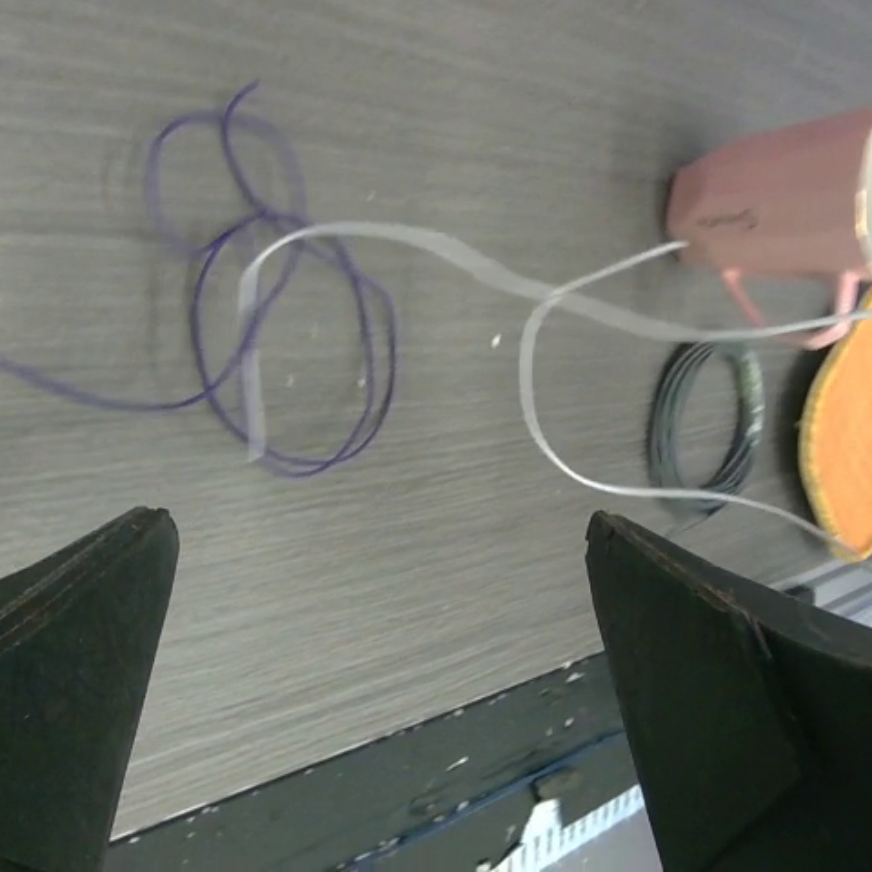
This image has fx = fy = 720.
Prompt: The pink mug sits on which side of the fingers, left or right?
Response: right

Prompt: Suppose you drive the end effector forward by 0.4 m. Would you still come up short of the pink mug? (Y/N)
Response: N

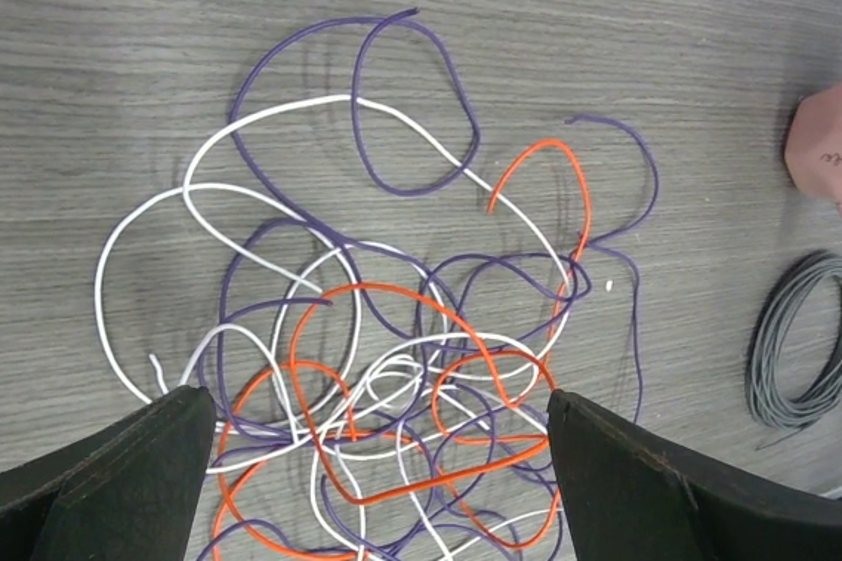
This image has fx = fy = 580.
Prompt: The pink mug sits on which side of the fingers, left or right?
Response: right

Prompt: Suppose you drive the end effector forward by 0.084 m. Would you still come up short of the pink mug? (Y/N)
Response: Y

